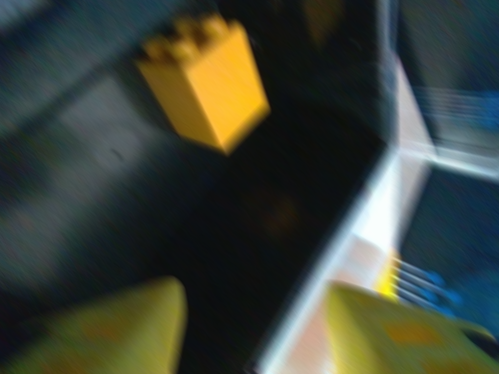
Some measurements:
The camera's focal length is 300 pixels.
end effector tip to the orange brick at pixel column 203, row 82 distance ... 8 cm
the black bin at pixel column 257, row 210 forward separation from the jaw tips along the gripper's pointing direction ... 6 cm
